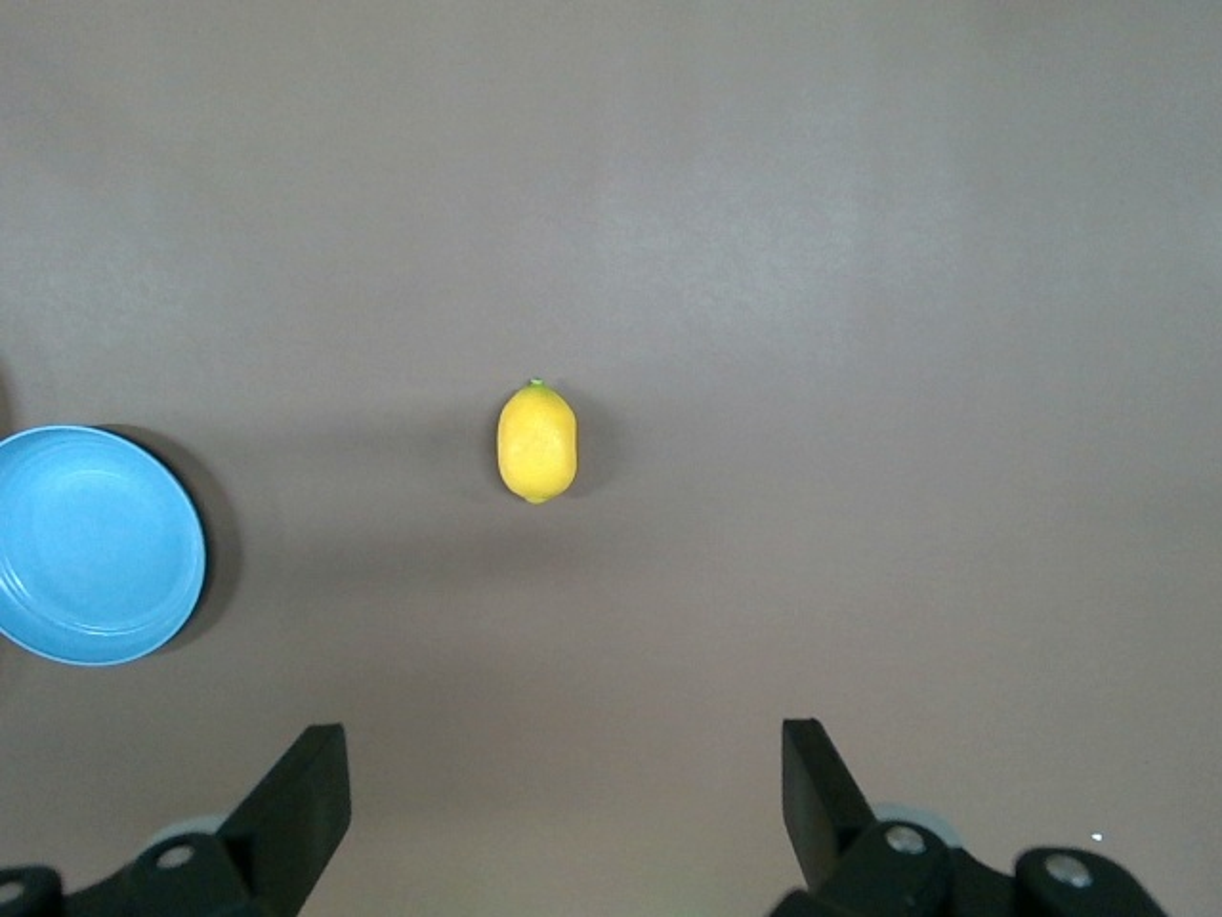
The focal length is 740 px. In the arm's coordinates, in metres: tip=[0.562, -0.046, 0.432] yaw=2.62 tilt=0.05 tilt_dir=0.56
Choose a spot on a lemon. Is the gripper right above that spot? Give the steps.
Lemon: pixel (537, 430)
Going straight down, the gripper lands at: (609, 448)
Error right in the image ≈ -0.051 m
Error up in the image ≈ 0.022 m
Image right, in the arm's axes = (cos(yaw), sin(yaw)) = (cos(2.62), sin(2.62)) = (-0.867, 0.498)
Image up, in the arm's axes = (-sin(yaw), cos(yaw)) = (-0.498, -0.867)
Move = error right × image right + error up × image up = -0.051 × (-0.867, 0.498) + 0.022 × (-0.498, -0.867) = (0.033, -0.044) m
Target = tip + move = (0.562, -0.046) + (0.033, -0.044) = (0.595, -0.090) m
Length of the move = √(0.033² + (-0.044)²) = 0.055 m
Lined up (within 0.02 m)? 0.055 ≥ 0.02, so no
